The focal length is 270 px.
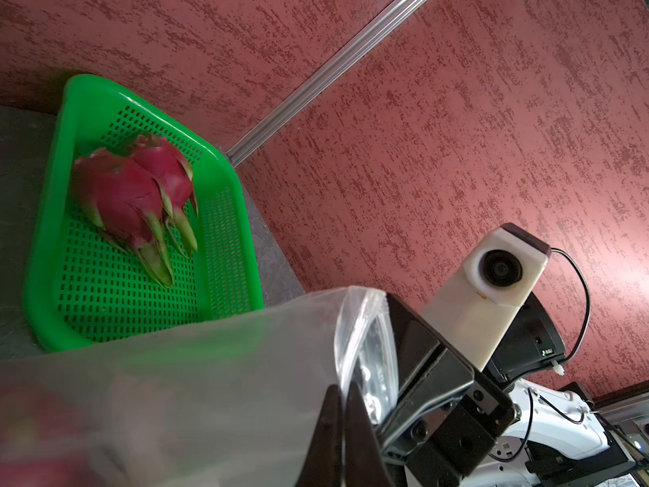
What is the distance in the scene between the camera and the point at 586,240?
588mm

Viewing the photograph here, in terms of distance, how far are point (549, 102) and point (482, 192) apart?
0.221 m

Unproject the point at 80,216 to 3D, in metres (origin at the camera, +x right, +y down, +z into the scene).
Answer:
(-0.321, -0.033, 0.384)

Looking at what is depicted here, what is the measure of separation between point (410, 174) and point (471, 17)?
34.7 cm

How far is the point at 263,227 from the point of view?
2.469 ft

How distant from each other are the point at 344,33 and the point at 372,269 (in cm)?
54.3

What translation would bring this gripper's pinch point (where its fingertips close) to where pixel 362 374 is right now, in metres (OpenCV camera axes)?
(0.007, -0.005, 0.003)

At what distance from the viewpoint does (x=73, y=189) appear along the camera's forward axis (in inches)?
14.03

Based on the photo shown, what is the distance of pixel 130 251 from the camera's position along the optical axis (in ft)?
1.335

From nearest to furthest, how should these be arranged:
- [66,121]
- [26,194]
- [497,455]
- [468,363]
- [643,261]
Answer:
[468,363] < [66,121] < [26,194] < [497,455] < [643,261]

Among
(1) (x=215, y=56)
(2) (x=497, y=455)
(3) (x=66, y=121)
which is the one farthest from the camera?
(1) (x=215, y=56)

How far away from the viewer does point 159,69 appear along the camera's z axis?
45.0cm

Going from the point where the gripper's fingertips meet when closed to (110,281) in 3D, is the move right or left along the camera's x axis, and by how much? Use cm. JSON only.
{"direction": "left", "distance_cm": 28.3}

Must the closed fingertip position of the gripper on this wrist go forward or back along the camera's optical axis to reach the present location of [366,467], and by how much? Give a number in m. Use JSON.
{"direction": "back", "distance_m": 0.034}

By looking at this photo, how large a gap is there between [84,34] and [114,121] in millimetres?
112

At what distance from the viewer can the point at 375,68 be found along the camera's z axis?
0.678 metres

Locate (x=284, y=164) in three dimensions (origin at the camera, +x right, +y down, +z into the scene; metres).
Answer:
(-0.112, -0.212, 0.798)

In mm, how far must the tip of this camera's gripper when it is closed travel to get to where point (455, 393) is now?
77

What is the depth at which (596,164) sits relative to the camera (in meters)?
0.560

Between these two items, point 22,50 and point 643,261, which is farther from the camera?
point 643,261

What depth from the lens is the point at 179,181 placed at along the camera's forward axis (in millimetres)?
448

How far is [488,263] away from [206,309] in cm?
44.2

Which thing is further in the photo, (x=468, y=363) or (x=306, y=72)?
(x=306, y=72)

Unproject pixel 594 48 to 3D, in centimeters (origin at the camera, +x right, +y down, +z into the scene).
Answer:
(56.8, -38.4, 53.1)

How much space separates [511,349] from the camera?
0.208 m

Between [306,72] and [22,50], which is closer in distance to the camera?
[22,50]

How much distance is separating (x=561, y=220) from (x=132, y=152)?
2.824 feet
